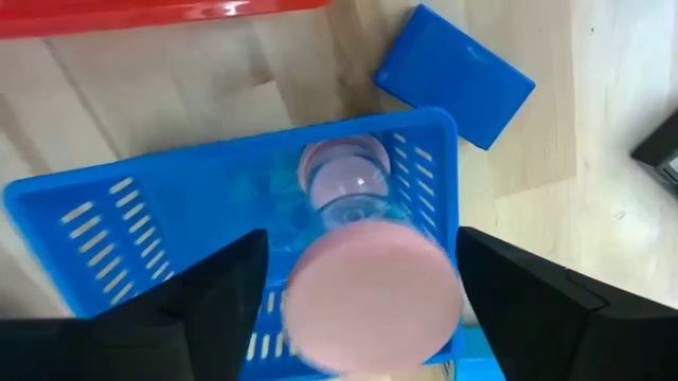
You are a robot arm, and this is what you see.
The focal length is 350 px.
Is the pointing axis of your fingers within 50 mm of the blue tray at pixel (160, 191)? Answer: no
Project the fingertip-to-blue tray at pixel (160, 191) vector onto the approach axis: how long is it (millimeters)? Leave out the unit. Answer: 67
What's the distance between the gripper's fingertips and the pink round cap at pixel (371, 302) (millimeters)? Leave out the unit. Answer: 27
